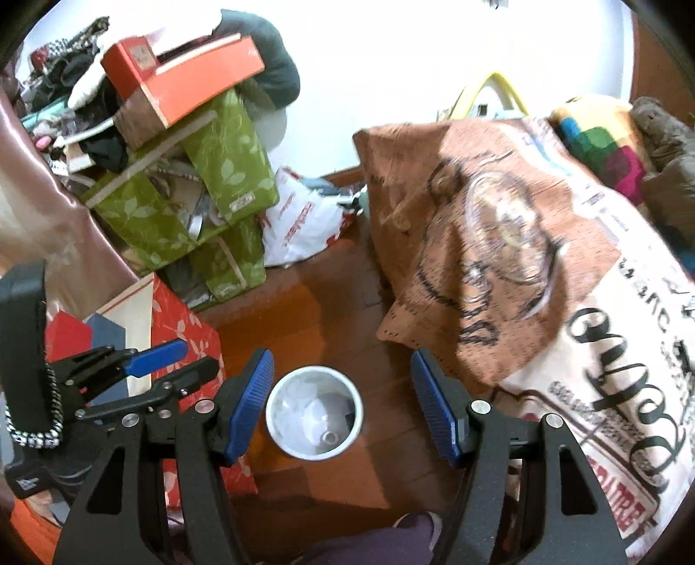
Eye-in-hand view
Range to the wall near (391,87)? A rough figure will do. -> ~82 cm
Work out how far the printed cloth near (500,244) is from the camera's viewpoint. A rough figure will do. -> ~24 cm
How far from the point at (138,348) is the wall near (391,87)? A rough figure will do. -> ~116 cm
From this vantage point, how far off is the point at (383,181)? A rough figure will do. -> ~42 cm
